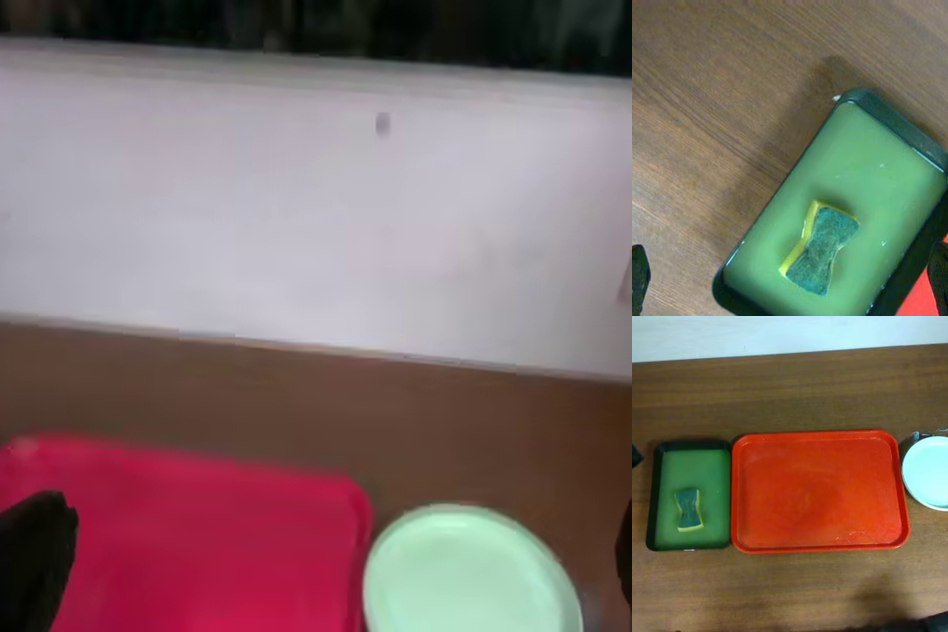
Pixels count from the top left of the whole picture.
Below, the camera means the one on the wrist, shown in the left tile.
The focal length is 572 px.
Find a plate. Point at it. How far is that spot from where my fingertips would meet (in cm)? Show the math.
Where the fingertips would meet: pixel (341, 523), depth: about 9.5 cm
Plate: pixel (467, 571), depth: about 53.5 cm
Forward = object depth - fingertip depth = 53.5 - 9.5 = 44.0 cm
Right of the fingertips: about 11.8 cm
Down from the fingertips: about 20.8 cm
Straight-line distance = sqrt(forward^2 + right^2 + down^2) = sqrt(44.0^2 + 11.8^2 + 20.8^2) = 50.1 cm
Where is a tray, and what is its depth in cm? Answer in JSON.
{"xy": [166, 517], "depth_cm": 57.7}
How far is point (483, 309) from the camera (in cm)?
81.5
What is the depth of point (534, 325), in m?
0.819
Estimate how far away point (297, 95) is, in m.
0.688
